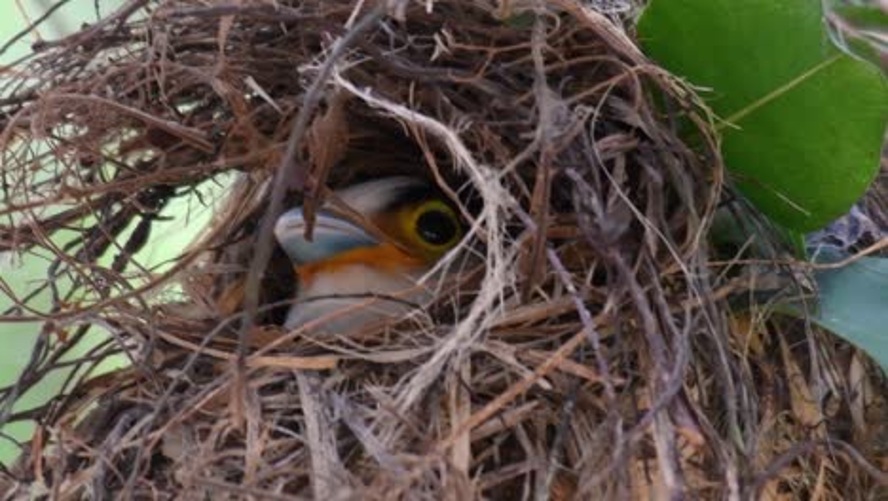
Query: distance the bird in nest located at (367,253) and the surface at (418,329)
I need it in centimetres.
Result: 4.2 cm
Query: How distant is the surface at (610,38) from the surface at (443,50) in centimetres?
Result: 2.7 cm
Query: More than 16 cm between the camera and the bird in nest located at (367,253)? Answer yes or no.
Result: yes
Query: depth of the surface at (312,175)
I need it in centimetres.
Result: 35.0 cm
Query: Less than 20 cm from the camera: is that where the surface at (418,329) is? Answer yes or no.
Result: no
